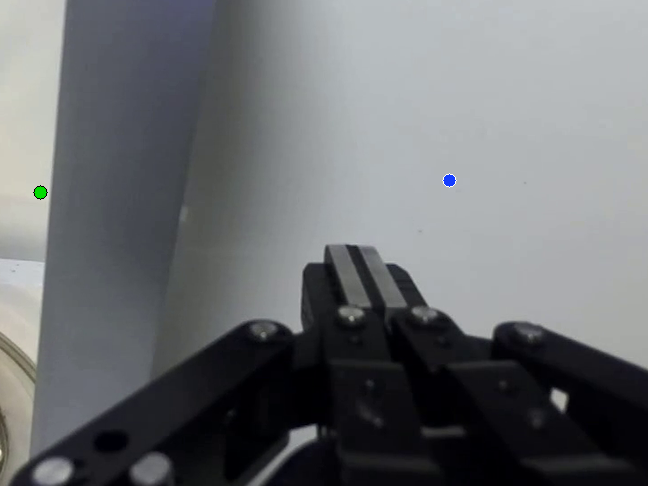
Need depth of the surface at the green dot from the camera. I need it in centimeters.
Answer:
Roughly 37 cm.
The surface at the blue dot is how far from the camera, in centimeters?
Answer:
43 cm or so.
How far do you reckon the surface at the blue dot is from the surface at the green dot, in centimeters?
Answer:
27 cm
